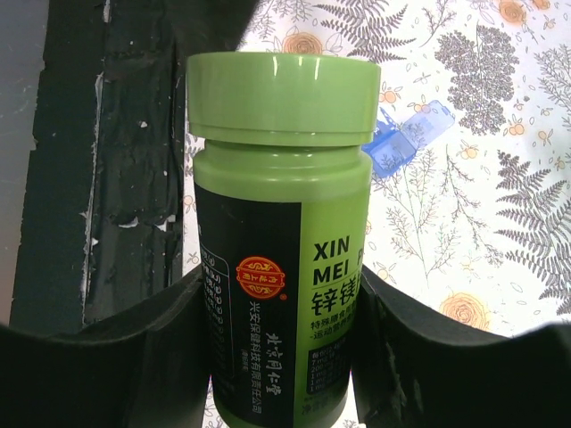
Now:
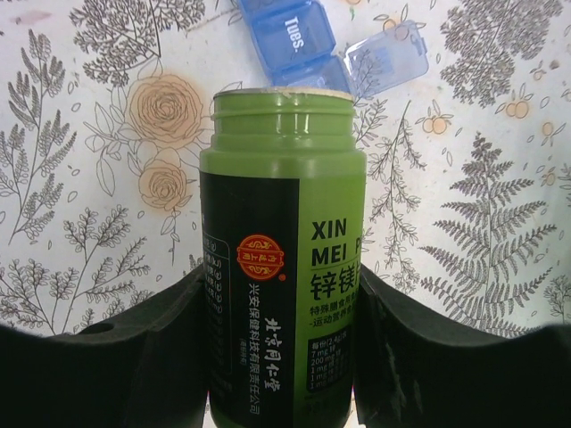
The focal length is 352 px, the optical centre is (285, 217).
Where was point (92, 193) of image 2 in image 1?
hidden
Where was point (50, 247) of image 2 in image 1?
hidden
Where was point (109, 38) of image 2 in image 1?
hidden
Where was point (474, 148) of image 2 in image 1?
[500, 160]
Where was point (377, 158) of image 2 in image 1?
[441, 183]
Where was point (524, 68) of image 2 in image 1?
[508, 105]
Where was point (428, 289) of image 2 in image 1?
[513, 260]
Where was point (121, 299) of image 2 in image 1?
hidden
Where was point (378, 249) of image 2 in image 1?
[466, 240]
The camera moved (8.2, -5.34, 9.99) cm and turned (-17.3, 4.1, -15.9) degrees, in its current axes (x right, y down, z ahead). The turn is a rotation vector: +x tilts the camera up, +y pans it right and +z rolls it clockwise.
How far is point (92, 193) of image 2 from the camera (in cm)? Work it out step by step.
In image 1: hidden, so can't triangulate
Depth by eye ~ 19.0 cm
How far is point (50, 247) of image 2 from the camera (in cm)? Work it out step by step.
In image 1: hidden, so can't triangulate
Depth by eye ~ 18.9 cm
